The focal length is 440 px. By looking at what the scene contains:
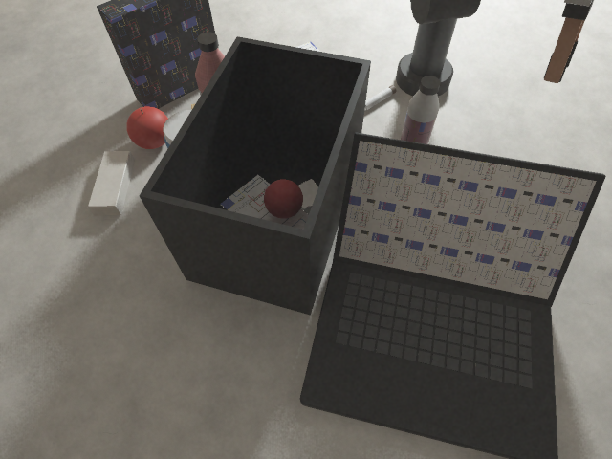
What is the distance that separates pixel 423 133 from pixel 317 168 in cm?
19.0

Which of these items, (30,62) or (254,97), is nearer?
(254,97)

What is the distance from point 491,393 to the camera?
0.581 meters

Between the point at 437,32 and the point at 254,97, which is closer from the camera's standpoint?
the point at 254,97

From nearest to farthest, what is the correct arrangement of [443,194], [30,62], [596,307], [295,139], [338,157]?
[338,157], [443,194], [596,307], [295,139], [30,62]

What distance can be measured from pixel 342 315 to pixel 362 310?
1.20 inches

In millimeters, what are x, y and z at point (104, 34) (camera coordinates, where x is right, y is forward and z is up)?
(-460, 1016, 445)

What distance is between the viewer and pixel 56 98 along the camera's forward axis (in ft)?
2.975

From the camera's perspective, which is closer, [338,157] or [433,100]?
[338,157]

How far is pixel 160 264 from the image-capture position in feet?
2.301

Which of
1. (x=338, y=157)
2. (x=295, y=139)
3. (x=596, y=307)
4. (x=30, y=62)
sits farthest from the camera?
(x=30, y=62)

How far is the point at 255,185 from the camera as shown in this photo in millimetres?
692

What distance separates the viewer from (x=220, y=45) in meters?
0.990

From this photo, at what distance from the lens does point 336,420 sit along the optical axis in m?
0.577

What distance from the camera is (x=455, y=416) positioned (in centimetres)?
56.7

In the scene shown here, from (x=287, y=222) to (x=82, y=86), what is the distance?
23.15 inches

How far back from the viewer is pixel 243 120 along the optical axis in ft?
2.398

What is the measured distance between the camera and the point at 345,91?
0.663 metres

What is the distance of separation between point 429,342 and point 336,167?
28.0 centimetres

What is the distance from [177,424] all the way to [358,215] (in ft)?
1.224

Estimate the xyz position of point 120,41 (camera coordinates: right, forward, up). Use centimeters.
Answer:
(-31.0, 74.4, 31.5)

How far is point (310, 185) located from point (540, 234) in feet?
1.122

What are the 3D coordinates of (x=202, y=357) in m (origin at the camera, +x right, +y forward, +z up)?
(-0.145, 0.623, -0.179)
